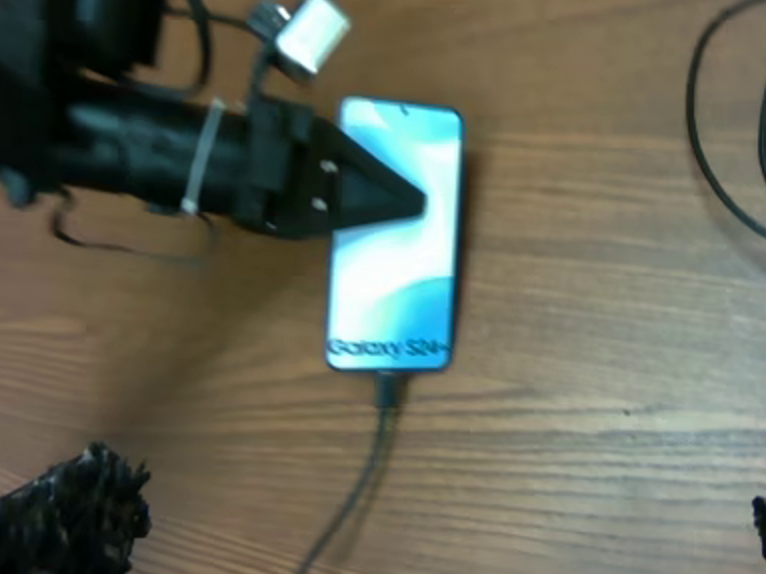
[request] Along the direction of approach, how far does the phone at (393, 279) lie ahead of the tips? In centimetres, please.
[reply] 28.2 cm
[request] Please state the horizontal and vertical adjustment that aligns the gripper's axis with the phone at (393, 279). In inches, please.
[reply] 1.8 in left, then 4.3 in down
